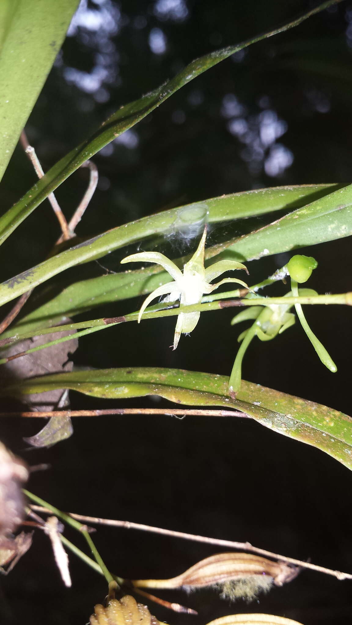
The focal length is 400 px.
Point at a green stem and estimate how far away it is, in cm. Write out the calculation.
Pixel: (76, 527)
Edge pixels: (24, 489), (121, 580)
Span in pixels = √((121 − 24)² + (580 − 489)²) = 133 px
Physical span ≈ 5.0 cm
Distance from the camera = focal length × physical span / span in pixels = 400 × 5.0 / 133 = 15.0 cm
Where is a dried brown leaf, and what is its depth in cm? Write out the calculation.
Pixel: (52, 432)
Edge pixels: (29, 444), (71, 422)
Span in pixels = √((71 − 29)² + (444 − 422)²) = 47 px
Physical span ≈ 2.0 cm
Distance from the camera = focal length × physical span / span in pixels = 400 × 2.0 / 47 = 17.0 cm
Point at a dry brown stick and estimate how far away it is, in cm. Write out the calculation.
Pixel: (51, 195)
Edge pixels: (21, 132), (69, 237)
Span in pixels = √((69 − 21)² + (237 − 132)²) = 115 px
Physical span ≈ 4.8 cm
Distance from the camera = focal length × physical span / span in pixels = 400 × 4.8 / 115 = 16.7 cm
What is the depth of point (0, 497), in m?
0.133
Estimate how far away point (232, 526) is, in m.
0.188
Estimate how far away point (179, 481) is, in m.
0.206
